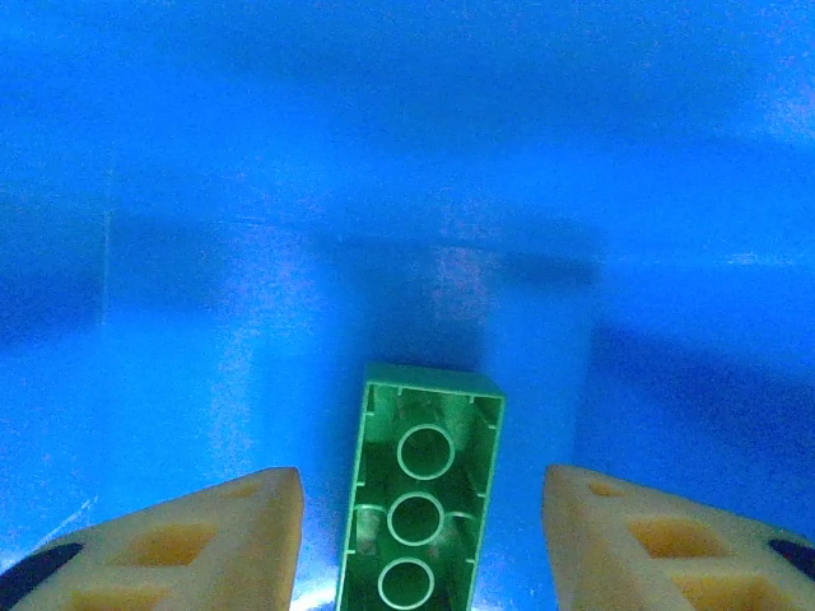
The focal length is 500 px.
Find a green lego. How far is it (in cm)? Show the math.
Pixel: (431, 420)
Edge pixels: (353, 484), (488, 503)
Apparent size = √((488 - 353)² + (503 - 484)²) = 136 px
Actual size ≈ 3.1 cm
Distance from the camera = focal length × actual size / apparent size = 500 × 3.1 / 136 = 11.4 cm
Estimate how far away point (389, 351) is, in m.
0.13
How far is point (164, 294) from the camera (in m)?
0.12
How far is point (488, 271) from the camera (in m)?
0.13
